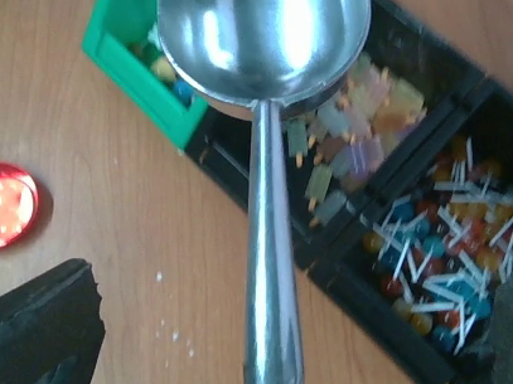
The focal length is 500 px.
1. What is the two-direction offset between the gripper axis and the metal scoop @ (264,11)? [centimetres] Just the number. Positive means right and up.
(-1.1, 3.7)
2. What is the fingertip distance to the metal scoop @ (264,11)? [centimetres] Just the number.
8.5
